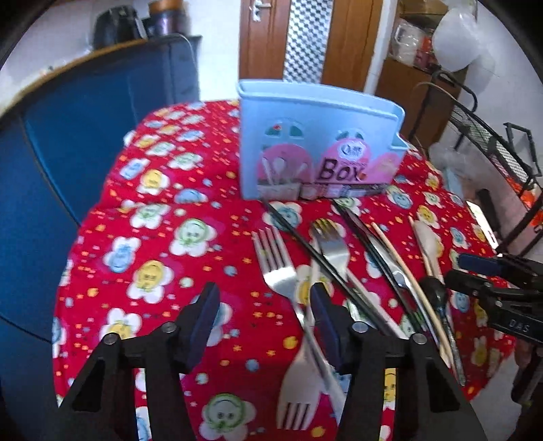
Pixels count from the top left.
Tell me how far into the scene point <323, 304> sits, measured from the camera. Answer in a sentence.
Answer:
From the lens, point <323, 304> is about 93 mm away.
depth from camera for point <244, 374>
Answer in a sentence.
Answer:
Point <244, 374> is at a depth of 114 mm.
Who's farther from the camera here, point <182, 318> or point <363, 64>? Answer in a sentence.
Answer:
Depth comparison of point <182, 318> and point <363, 64>: the farther is point <363, 64>.
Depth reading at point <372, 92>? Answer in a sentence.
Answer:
The distance from the camera to point <372, 92> is 1084 mm.
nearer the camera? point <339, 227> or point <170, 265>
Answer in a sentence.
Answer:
When point <339, 227> and point <170, 265> are compared by distance to the camera, the closer is point <170, 265>.
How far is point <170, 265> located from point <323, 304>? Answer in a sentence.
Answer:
Point <323, 304> lies at a distance from point <170, 265> of about 125 mm.
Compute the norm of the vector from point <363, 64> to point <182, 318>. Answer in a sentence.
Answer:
The segment joining point <363, 64> and point <182, 318> has a length of 1581 mm.
